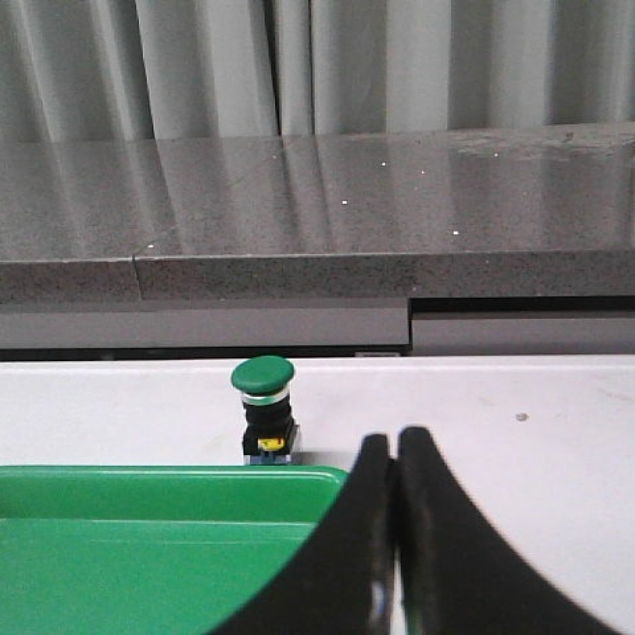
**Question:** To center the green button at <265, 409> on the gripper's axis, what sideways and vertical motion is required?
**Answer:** Left 3.2 inches / down 5.0 inches

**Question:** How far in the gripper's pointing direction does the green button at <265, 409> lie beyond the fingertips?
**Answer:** 9.8 inches

